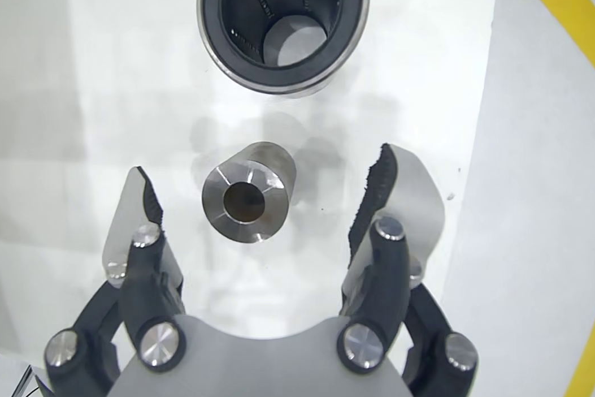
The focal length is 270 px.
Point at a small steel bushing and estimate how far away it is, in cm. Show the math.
Location: (248, 203)
Edge pixels: (230, 157), (277, 231)
Apparent span = √((277 − 230)² + (231 − 157)²) = 88 px
Physical span ≈ 3.6 cm
Depth = focal length × physical span ÷ apparent span = 270 × 3.6 ÷ 88 = 11.0 cm
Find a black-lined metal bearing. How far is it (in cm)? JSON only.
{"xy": [285, 4], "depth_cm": 12.2}
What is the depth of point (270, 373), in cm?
5.3
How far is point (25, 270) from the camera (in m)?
0.21
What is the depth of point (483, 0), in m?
0.12
